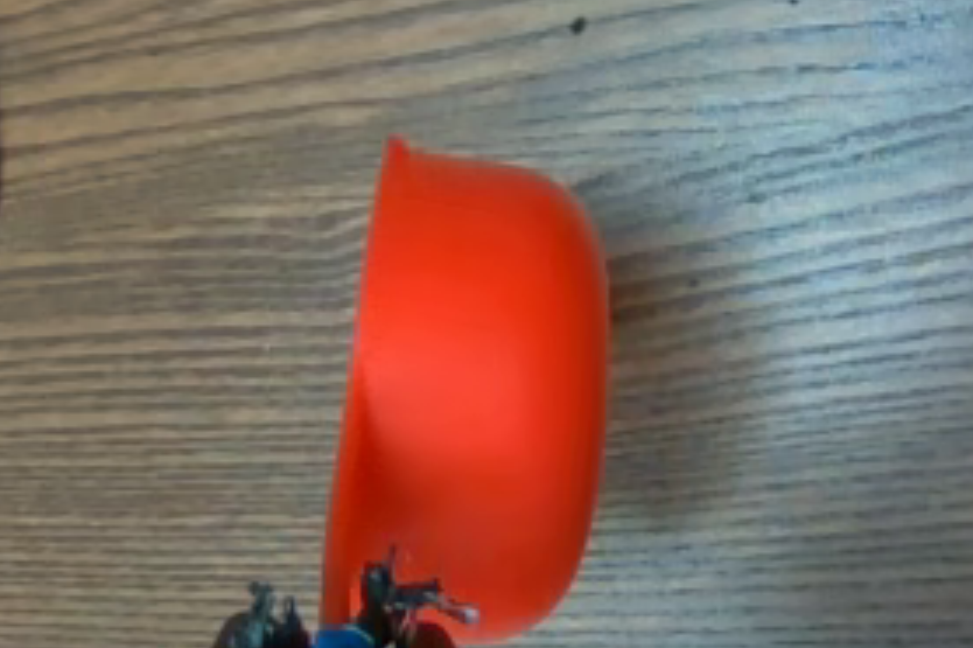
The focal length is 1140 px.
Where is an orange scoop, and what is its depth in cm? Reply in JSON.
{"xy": [477, 348], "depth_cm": 13.4}
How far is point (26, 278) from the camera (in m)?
0.267
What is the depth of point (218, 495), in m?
0.243
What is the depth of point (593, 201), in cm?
21.1
